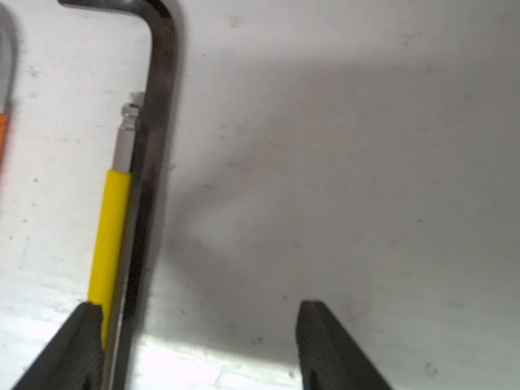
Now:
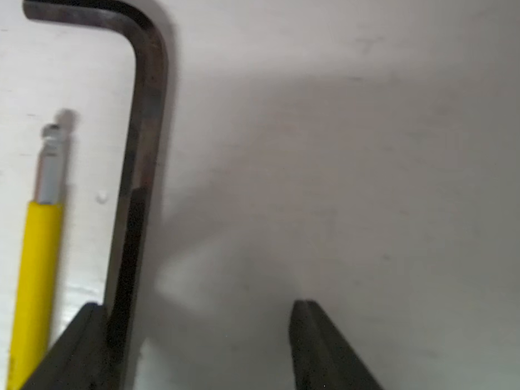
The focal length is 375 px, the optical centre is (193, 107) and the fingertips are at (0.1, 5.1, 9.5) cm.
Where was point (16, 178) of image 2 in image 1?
[93, 147]
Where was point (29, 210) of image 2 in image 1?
[108, 176]
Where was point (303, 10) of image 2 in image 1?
[348, 7]
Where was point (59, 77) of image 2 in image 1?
[134, 59]
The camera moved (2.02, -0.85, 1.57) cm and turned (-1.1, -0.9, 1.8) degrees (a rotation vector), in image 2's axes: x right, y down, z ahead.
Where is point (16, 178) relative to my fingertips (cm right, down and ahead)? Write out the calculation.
In image 1: (93, 147)
Lens distortion: small
Without the rotation = (93, 147) rotated by (1.1, 0.9, -1.8) degrees = (101, 143)
Disparity in x = 101 − 16 = 85 px
Pixels from centre = 101 − 193 = -92 px
Depth = (focal length × move right − pixels from centre × move ahead) ÷ disparity = (375 × 2.02 − (-92) × 1.57) ÷ 85 = (757.5 − (-144.44)) ÷ 85 = 901.94 ÷ 85 = 10.6 cm
Right of the camera = (x − centre x) × depth ÷ focal length = (16 − 193) × 10.6 ÷ 375 = -5.0 cm
Down from the camera = (y − centre y) × depth ÷ focal length = (178 − 107) × 10.6 ÷ 375 = 2.0 cm
From the fingertips = (right, down, depth) − fingertips = (-5.0, 2.0, 10.6) − (0.1, 5.1, 9.5) = (-5.1, -3.1, 1.1) cm
If I closed now, would that point be between the fingertips? no
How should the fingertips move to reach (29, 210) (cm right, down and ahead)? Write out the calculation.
In image 1: (108, 176)
Lens distortion: small
Without the rotation = (108, 176) rotated by (1.1, 0.9, -1.8) degrees = (117, 171)
Disparity in x = 117 − 29 = 88 px
Pixels from centre = 117 − 193 = -76 px
Depth = (focal length × move right − pixels from centre × move ahead) ÷ disparity = (375 × 2.02 − (-76) × 1.57) ÷ 88 = (757.5 − (-119.32)) ÷ 88 = 876.82 ÷ 88 = 10.0 cm
Right of the camera ≈ -4.4 cm
Down from the camera ≈ 2.5 cm
From the fingertips = (right, down, depth) − fingertips = (-4.4, 2.5, 10.0) − (0.1, 5.1, 9.5) = (-4.5, -2.6, 0.5) cm
If I closed now, would that point be between the fingertips? no
